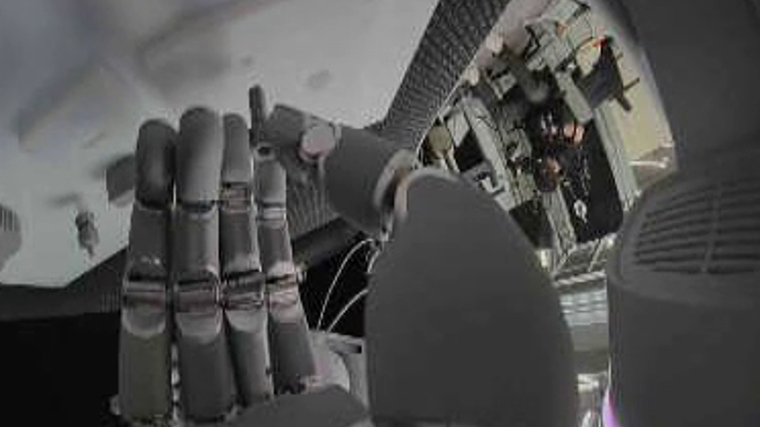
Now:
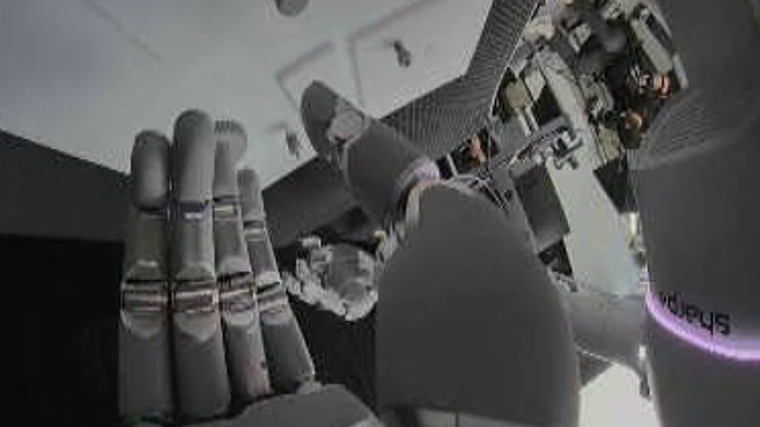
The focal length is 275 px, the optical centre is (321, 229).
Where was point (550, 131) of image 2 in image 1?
[472, 177]
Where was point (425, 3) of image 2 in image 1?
out of view
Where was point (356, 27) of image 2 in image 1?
[150, 30]
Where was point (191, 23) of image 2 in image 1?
out of view
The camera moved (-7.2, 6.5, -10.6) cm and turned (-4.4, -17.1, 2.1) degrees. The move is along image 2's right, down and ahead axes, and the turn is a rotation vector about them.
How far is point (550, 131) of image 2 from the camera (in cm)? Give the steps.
Match in image 1: (472, 177)
Lens distortion: too large to triangulate
Estimated depth ≈ 95.8 cm
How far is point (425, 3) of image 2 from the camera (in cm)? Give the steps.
Match in image 1: out of view, so can't triangulate
Estimated depth ≈ 19.9 cm
